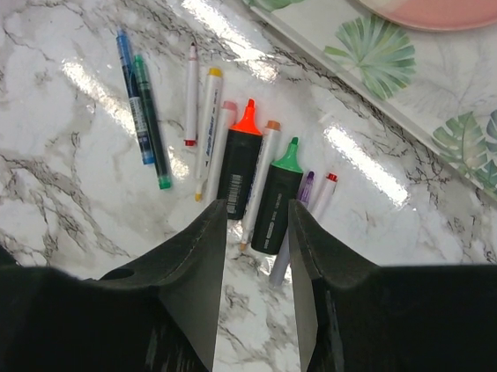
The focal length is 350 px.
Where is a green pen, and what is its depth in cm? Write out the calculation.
Position in the image: (144, 88)
Opposite edges: (137, 54), (166, 188)
Size in pixels = √((166 − 137)² + (188 − 54)²) = 137 px
Physical size ≈ 11.6 cm
Distance = focal length × physical size ÷ size in pixels = 350 × 11.6 ÷ 137 = 29.6 cm
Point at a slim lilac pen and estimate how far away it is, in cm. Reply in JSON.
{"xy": [283, 258], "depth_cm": 29.2}
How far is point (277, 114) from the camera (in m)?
0.291
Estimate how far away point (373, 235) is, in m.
0.292
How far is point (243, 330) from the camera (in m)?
0.305
